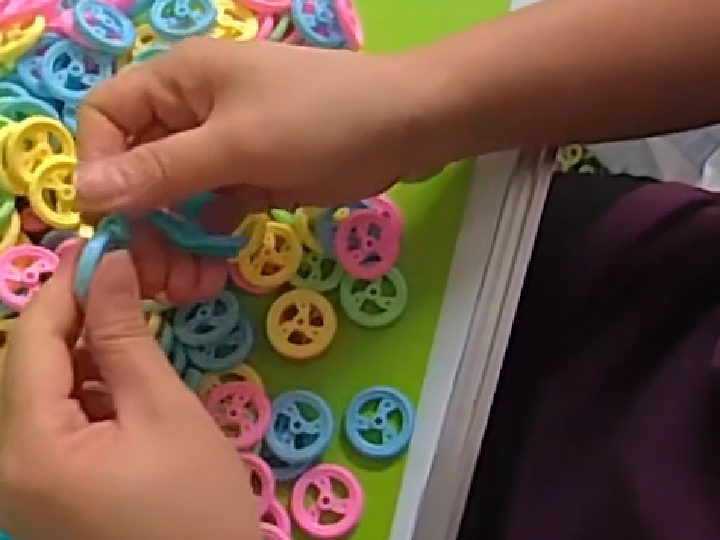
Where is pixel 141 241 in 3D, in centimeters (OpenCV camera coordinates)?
(-7.9, -1.0, 33.1)

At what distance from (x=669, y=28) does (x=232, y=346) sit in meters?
0.23

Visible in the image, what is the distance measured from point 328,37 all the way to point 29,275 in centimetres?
17.2

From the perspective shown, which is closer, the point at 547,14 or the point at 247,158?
the point at 247,158

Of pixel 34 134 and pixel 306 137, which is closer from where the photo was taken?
pixel 306 137

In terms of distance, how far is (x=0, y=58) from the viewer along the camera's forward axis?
1.324 ft

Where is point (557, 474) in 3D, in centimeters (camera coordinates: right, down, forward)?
(10.1, 10.4, 47.0)

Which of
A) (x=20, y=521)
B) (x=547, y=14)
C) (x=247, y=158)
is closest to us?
(x=20, y=521)

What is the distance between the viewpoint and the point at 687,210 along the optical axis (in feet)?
1.80

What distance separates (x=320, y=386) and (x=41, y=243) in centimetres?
13.7

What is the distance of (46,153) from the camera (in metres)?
0.39

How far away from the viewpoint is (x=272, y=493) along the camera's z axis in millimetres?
381

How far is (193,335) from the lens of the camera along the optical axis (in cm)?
39.7

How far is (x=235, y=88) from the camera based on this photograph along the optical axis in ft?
1.07

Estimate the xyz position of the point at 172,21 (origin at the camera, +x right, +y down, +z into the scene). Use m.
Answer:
(-0.084, -0.111, 0.409)

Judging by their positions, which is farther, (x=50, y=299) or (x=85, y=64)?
(x=85, y=64)

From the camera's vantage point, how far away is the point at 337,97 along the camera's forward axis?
13.18 inches

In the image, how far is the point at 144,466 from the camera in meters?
0.29

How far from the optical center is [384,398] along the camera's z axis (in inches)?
15.52

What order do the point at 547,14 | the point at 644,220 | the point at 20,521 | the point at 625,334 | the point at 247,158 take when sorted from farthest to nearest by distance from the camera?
the point at 644,220, the point at 625,334, the point at 547,14, the point at 247,158, the point at 20,521

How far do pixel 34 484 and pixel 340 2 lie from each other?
257 mm

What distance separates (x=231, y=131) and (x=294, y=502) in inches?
6.32

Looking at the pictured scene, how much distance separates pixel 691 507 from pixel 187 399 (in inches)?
7.57
